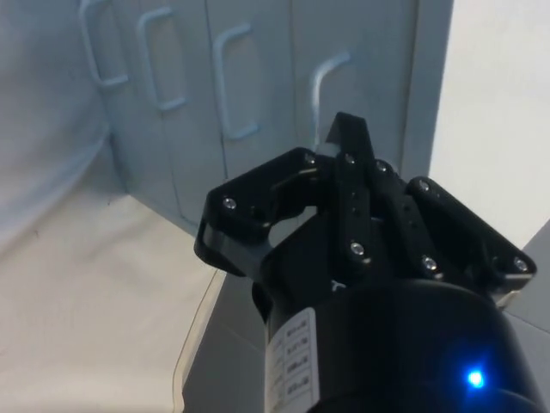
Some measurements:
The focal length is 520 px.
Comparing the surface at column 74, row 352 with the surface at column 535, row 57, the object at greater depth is the surface at column 74, row 352.
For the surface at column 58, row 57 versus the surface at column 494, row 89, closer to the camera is the surface at column 494, row 89.
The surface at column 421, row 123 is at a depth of 9.7 inches.
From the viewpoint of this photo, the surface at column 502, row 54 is 10.2 inches away.
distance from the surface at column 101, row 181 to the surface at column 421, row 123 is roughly 14.4 inches
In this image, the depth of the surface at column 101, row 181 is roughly 20.5 inches.
